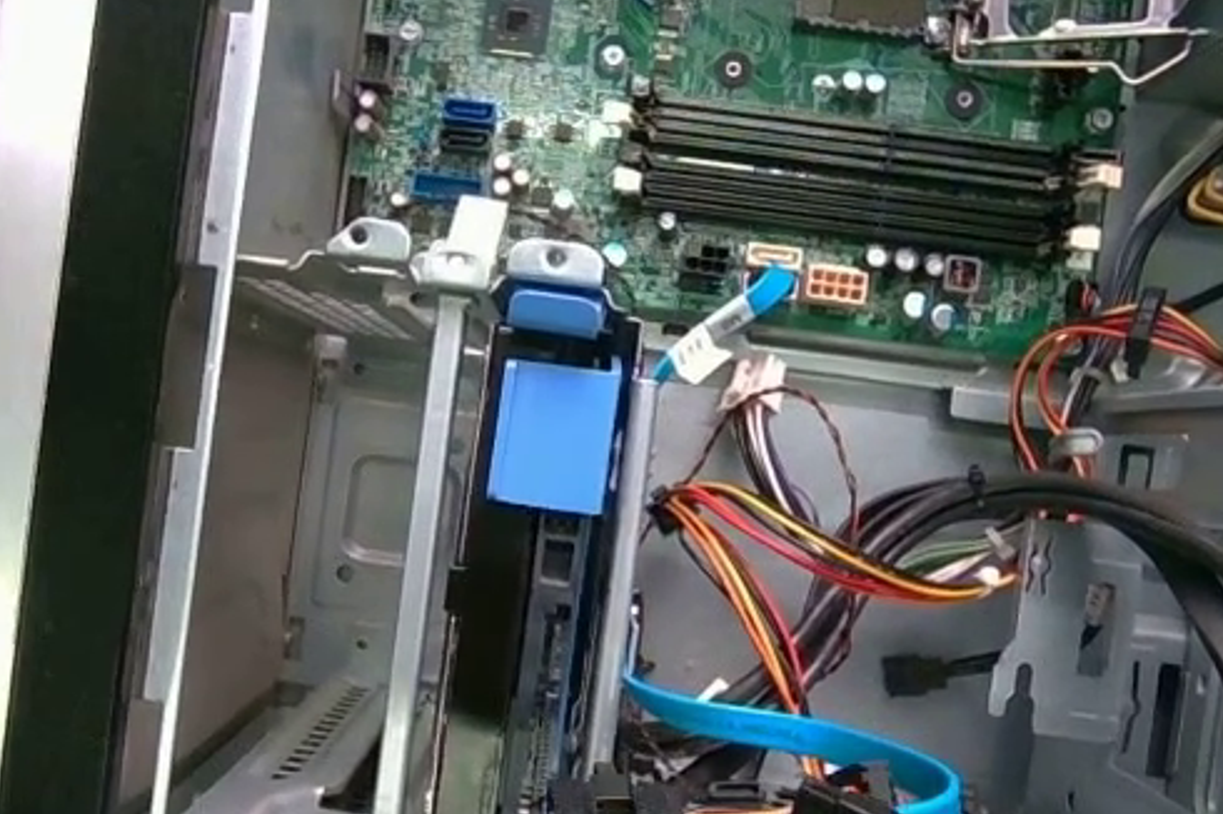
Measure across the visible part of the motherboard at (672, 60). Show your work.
Real size ≈ 24.8 cm
Endpoints: (368, 31), (1121, 104)
Apparent size = √((1121 - 368)² + (104 - 31)²) = 757 px
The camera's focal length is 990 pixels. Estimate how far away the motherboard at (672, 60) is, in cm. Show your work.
Depth = focal length · real size / apparent size = 990 · 24.8 / 757 = 32.4 cm
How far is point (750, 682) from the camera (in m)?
0.27
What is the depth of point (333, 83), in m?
0.30
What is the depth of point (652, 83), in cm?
32.0
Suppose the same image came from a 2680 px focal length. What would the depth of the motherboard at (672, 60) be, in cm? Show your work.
Depth = focal length · real size / apparent size = 2680 · 24.8 / 757 = 87.8 cm
